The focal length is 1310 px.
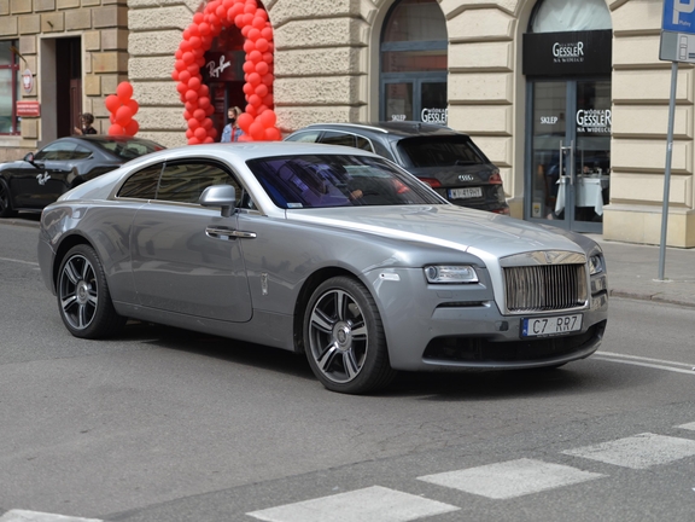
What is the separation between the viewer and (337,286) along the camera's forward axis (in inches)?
297

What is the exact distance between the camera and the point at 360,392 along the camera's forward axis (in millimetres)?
7488

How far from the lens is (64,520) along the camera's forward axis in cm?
507

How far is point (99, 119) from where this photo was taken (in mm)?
28213

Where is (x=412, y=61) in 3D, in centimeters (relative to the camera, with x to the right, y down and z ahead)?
(108, -334, 2184)

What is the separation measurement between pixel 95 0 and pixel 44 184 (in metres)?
7.94

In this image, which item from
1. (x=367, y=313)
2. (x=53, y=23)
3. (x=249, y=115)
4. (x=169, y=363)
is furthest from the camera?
(x=53, y=23)

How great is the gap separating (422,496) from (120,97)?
21524 mm

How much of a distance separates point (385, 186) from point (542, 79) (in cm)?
1142

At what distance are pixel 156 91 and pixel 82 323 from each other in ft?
55.6

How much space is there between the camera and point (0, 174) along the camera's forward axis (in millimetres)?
22323

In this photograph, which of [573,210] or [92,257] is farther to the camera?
[573,210]

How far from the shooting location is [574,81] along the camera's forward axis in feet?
63.1

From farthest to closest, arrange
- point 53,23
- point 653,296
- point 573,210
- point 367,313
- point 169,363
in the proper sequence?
1. point 53,23
2. point 573,210
3. point 653,296
4. point 169,363
5. point 367,313

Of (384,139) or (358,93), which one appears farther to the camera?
(358,93)

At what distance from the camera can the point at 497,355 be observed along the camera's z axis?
293 inches

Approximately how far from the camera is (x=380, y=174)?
8.94 m

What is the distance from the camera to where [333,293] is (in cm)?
759

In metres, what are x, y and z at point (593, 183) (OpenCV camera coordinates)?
(3.60, -1.14, 19.17)

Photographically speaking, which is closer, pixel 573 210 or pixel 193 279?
pixel 193 279

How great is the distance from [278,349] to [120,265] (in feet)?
4.14

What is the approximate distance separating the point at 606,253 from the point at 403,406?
9985 mm

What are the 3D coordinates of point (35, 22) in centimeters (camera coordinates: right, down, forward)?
(-717, -548, 3008)
